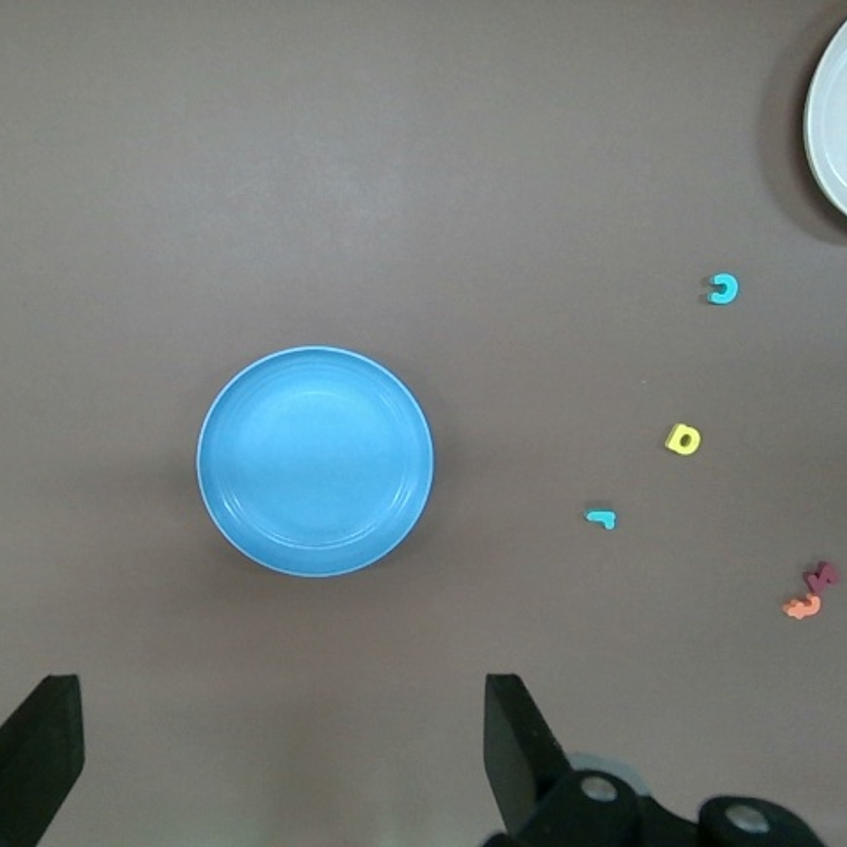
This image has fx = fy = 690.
* **Euclidean distance to the blue plate near <316, 442> from fingertips:** 42.8 cm.
